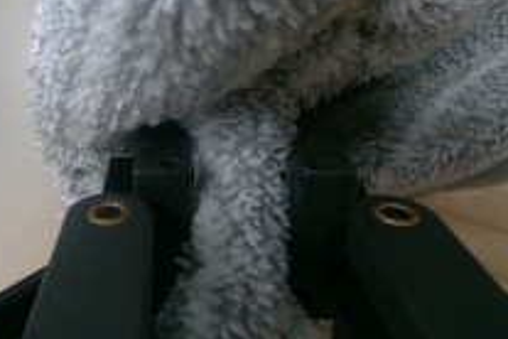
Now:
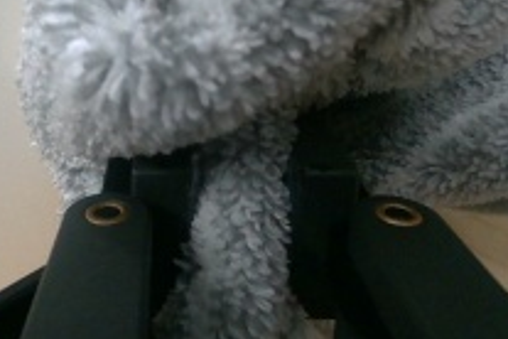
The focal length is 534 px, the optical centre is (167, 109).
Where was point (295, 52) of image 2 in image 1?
moved
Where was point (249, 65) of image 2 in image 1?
moved
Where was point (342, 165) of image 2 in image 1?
on the gripper
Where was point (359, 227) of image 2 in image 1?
on the gripper
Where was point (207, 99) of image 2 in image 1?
moved
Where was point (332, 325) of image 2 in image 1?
on the gripper
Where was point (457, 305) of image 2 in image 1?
on the gripper
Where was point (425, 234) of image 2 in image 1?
on the gripper
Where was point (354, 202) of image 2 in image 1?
on the gripper
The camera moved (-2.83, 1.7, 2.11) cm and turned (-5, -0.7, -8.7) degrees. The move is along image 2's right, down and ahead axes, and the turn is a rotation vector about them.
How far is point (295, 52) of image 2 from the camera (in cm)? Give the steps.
Match in image 1: it moved, so can't triangulate
Estimated depth ≈ 7.5 cm
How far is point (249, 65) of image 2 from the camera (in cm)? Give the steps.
Match in image 1: it moved, so can't triangulate
Estimated depth ≈ 7.5 cm
